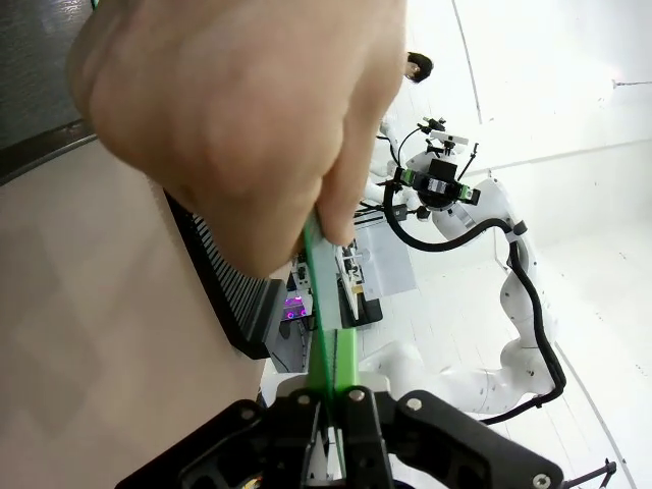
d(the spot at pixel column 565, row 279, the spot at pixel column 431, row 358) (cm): 197
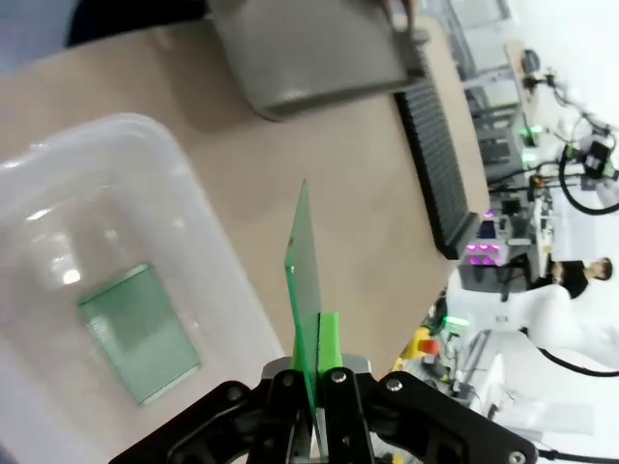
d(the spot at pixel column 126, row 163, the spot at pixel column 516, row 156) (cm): 247
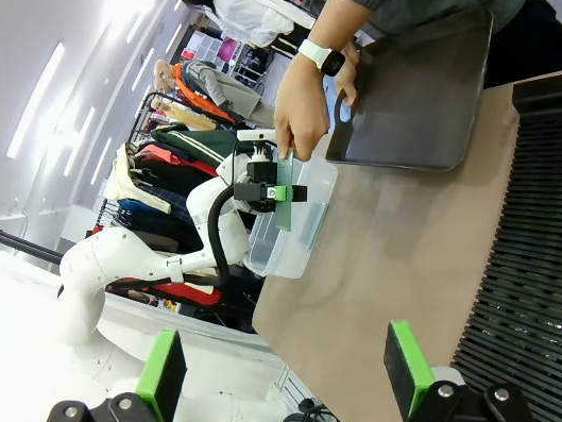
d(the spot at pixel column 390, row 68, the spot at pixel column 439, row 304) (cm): 49
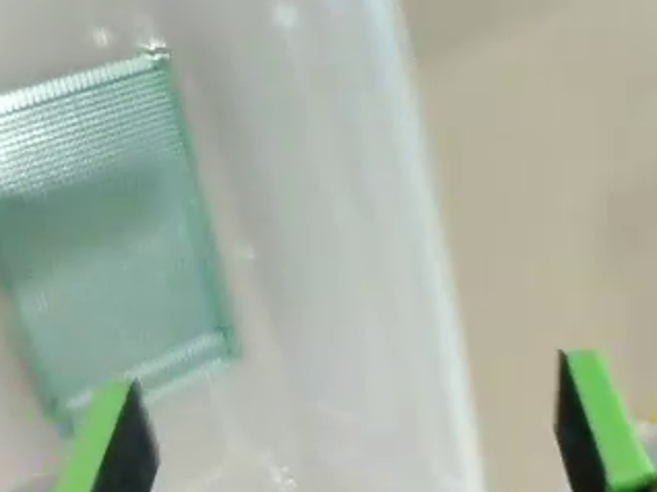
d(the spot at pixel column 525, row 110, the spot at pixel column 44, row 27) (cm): 26
